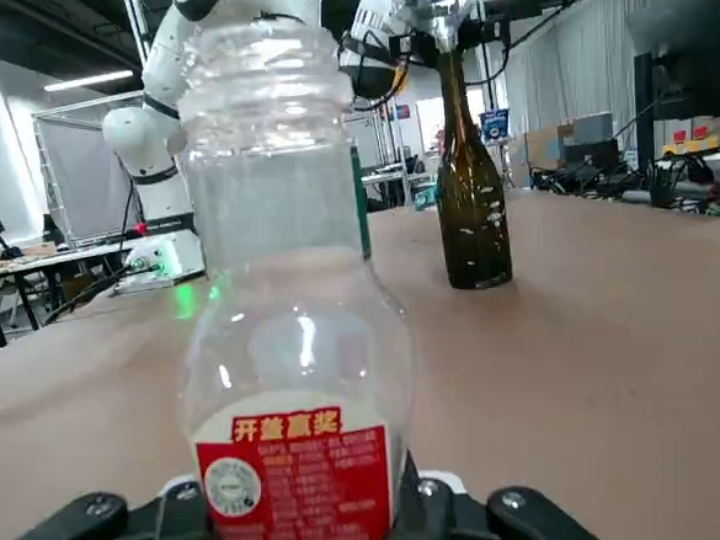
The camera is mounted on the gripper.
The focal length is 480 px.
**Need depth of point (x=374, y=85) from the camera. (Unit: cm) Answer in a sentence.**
The camera is separated from point (x=374, y=85) by 83.7 centimeters.

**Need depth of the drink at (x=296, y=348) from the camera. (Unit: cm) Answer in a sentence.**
The camera is separated from the drink at (x=296, y=348) by 9.7 centimeters.

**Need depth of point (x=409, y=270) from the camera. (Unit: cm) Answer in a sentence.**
The camera is separated from point (x=409, y=270) by 79.2 centimeters.

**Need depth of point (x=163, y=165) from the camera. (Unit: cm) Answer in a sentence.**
The camera is separated from point (x=163, y=165) by 107.5 centimeters.

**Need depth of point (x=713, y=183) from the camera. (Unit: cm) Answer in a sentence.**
The camera is separated from point (x=713, y=183) by 91.8 centimeters.

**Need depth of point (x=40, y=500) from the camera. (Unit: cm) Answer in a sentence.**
The camera is separated from point (x=40, y=500) by 32.6 centimeters.

